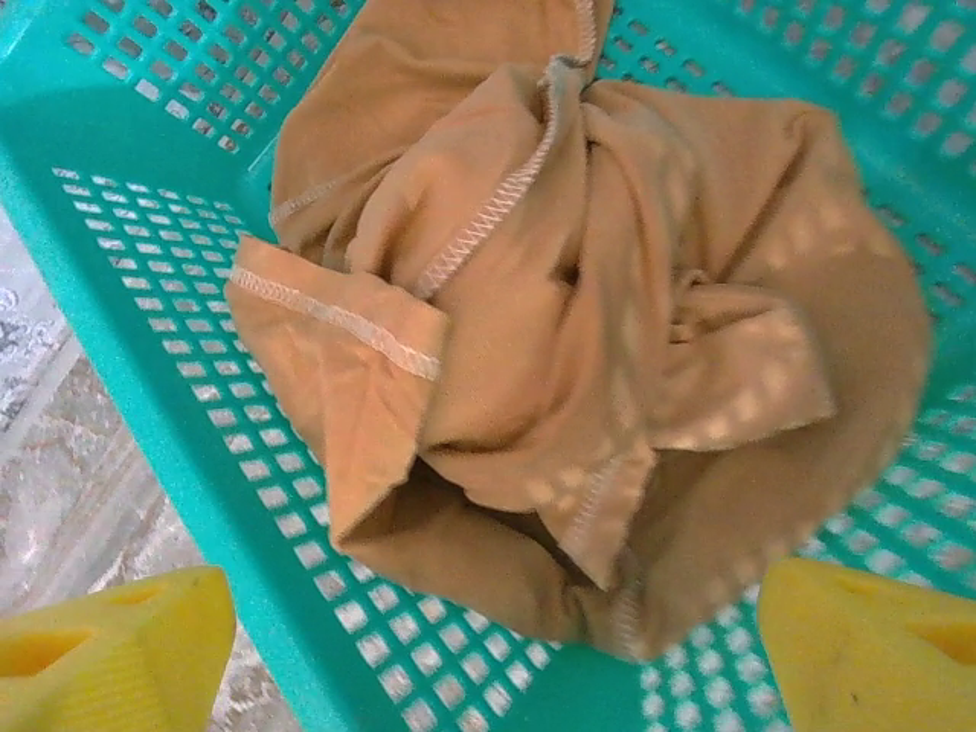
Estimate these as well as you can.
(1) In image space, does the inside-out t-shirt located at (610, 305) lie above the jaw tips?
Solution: yes
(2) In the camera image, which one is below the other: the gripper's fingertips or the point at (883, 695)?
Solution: the point at (883, 695)
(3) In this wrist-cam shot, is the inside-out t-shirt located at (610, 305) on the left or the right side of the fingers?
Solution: right
